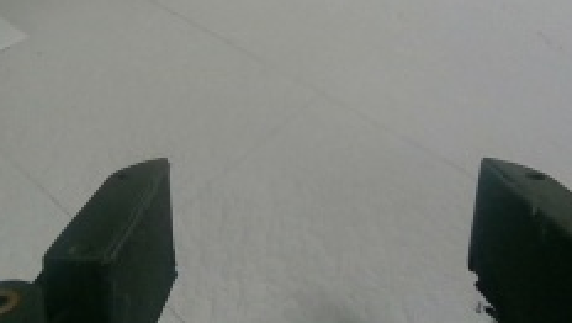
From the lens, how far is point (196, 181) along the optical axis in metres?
0.17

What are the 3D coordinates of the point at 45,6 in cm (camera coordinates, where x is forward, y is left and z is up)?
(23.4, 10.6, 6.8)

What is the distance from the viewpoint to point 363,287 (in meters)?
0.14

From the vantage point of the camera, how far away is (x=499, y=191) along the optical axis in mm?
88

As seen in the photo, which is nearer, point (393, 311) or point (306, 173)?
point (393, 311)

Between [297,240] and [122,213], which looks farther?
[297,240]

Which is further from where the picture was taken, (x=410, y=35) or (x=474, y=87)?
(x=410, y=35)

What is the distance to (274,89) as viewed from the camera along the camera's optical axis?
0.641 feet

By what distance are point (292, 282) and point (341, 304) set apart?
1.4 centimetres

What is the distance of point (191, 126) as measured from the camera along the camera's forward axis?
0.18 meters

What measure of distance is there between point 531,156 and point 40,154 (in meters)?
0.16

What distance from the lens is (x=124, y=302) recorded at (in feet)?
0.23

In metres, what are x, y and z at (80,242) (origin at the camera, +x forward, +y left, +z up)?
(0.070, 0.027, -0.011)

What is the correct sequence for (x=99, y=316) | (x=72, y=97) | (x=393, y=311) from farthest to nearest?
(x=72, y=97)
(x=393, y=311)
(x=99, y=316)

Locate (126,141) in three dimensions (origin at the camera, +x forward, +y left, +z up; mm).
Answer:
(179, 53, 7)

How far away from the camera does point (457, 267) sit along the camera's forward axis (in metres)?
0.15

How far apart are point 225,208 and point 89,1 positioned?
13.3 centimetres

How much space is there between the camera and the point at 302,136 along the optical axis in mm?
180

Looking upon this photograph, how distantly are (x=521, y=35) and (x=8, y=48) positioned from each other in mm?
207

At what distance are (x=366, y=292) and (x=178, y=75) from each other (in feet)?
0.36

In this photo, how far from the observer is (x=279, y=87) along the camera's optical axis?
0.646ft

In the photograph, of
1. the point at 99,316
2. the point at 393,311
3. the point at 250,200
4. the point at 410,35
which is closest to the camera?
the point at 99,316

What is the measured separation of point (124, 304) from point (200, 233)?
0.08 meters
